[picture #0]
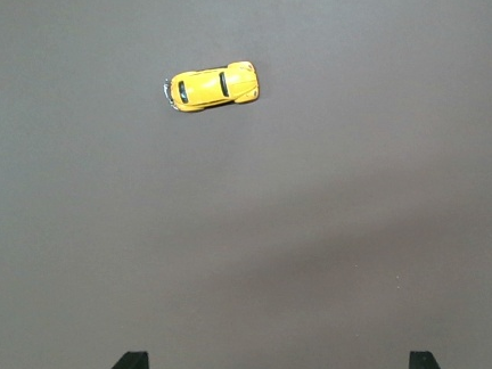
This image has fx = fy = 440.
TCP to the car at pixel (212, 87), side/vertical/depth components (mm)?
left by 105, up by 157, forward by 375

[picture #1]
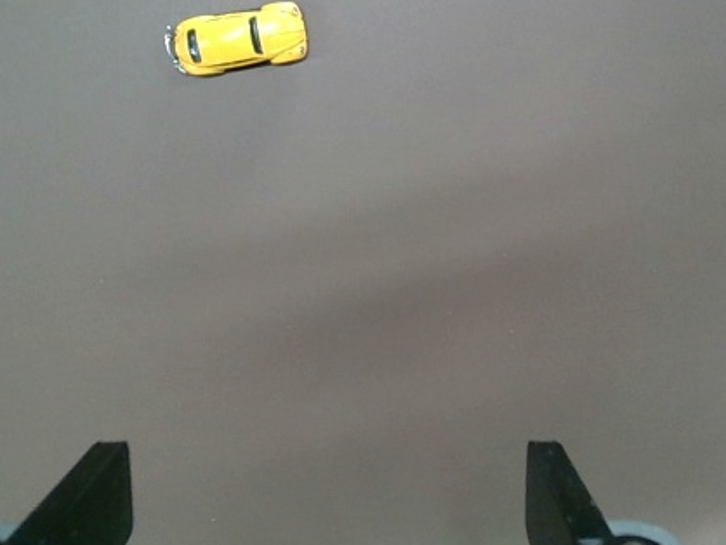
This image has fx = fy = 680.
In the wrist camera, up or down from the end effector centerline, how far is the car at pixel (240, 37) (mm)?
up by 161

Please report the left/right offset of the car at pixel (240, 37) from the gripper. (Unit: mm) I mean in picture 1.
left by 97

